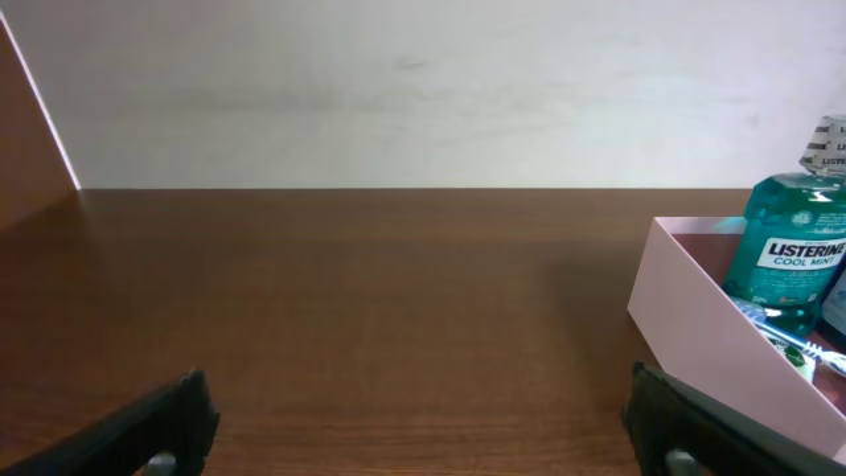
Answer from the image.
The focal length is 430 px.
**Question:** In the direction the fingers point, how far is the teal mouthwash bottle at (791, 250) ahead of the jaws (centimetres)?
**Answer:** ~19.4 centimetres

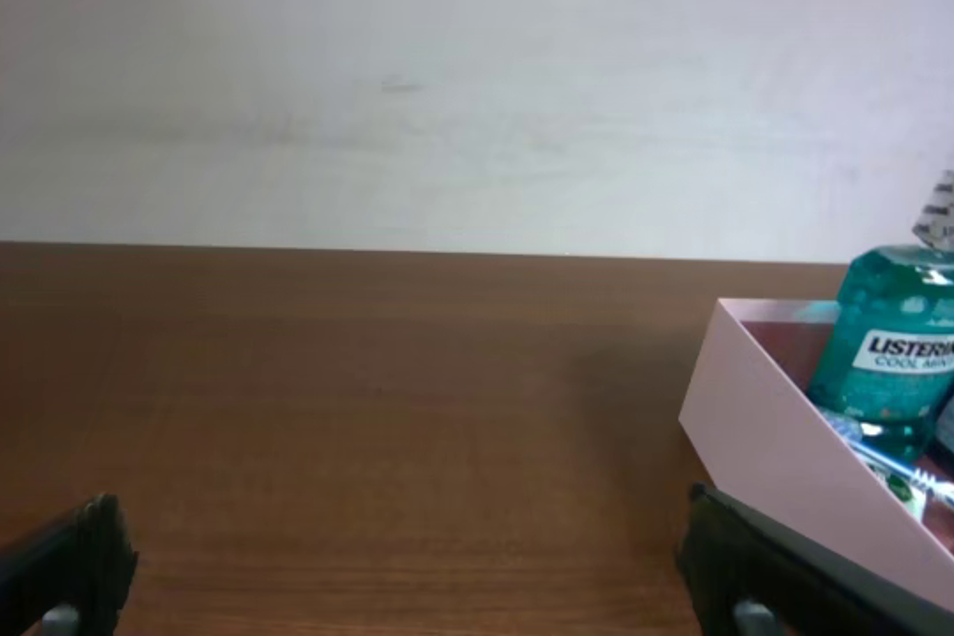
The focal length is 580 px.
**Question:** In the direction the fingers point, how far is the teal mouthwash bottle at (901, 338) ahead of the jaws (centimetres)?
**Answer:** ~19.3 centimetres

